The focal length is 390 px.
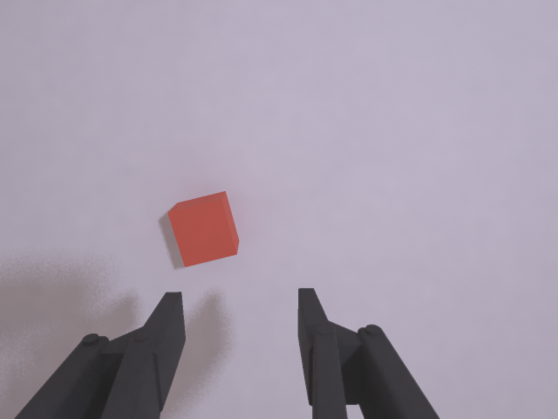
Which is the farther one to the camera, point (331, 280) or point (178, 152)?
point (331, 280)

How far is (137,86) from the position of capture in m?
0.238

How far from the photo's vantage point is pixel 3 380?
0.278 meters

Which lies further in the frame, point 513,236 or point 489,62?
point 513,236

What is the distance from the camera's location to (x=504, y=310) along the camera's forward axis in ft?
0.940

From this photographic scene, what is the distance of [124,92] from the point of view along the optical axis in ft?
0.782

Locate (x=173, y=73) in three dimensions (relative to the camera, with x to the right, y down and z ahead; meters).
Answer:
(-0.065, -0.083, 0.237)

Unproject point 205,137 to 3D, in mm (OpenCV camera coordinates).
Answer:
(-47, -46, 247)

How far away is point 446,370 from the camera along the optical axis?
296 millimetres

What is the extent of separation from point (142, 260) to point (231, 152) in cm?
9.6

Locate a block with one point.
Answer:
[204,229]

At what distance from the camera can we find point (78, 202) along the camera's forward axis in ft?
0.827

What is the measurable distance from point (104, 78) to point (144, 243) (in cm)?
10.7

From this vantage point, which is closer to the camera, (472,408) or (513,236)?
(513,236)

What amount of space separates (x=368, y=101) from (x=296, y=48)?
0.185 ft

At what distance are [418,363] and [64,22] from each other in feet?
1.085

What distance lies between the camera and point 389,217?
0.266 meters

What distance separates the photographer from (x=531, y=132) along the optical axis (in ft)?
0.844
